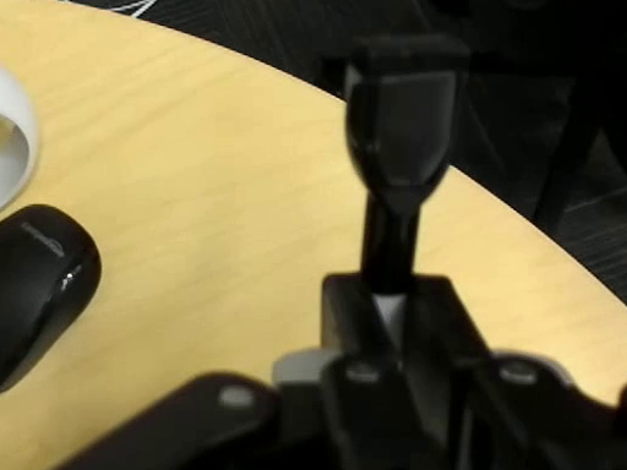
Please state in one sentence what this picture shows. The picture shows a dark gripper mechanism held above a light wooden table, with a black computer mouse and part of a white rounded object at the left edge.
Determine whether the black mouse at 6,301 is located at a distance greater than 80 centimetres from the camera. True or false? False
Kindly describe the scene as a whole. A light wood-grain table with a curved edge occupies much of the view, and a blurred black gripper extends upward from the bottom of the frame. A black computer mouse and a partly visible white, rounded, hollow object rest at the left. Beyond the table's edge, the background is dark.
distance from camera to the point at 6,54? Report lengths in cm. Roughly is fine. 45
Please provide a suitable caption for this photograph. A black gripper over a curved wooden table with a computer mouse.
